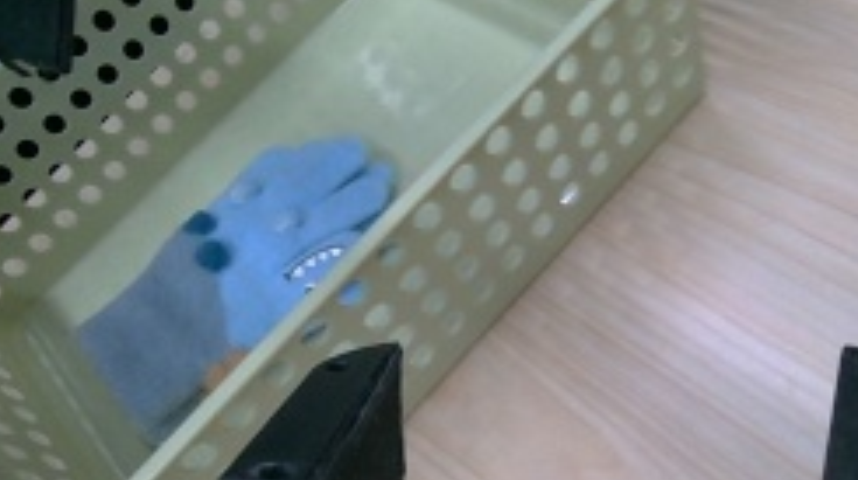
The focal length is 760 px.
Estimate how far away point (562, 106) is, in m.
0.228
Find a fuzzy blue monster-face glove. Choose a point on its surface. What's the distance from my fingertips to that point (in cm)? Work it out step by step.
Where the fingertips would meet: pixel (601, 384), depth ~ 11.2 cm
Fuzzy blue monster-face glove: pixel (257, 247), depth ~ 29.2 cm
Forward = object depth - fingertip depth = 29.2 - 11.2 = 18.0 cm
Right of the fingertips ~ -11.8 cm
Down from the fingertips ~ -4.2 cm
Straight-line distance = sqrt(forward**2 + right**2 + down**2) = sqrt(18.0**2 + (-11.8)**2 + (-4.2)**2) = 21.9 cm
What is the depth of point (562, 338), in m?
0.266
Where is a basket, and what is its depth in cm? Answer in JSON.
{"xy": [485, 40], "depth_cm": 33.7}
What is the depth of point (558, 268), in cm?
27.8
